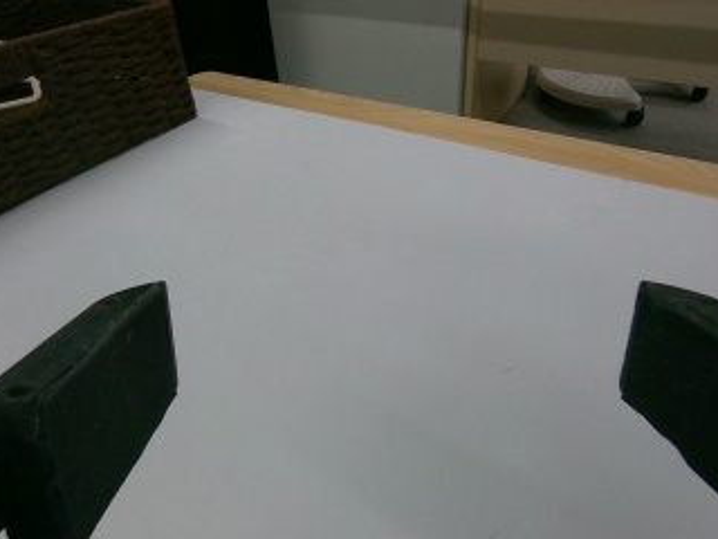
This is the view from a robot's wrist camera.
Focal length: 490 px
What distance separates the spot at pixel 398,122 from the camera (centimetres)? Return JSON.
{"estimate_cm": 53}
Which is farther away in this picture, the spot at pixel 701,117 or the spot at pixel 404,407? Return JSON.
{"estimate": "spot at pixel 701,117"}
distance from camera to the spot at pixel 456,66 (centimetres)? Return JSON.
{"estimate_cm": 144}
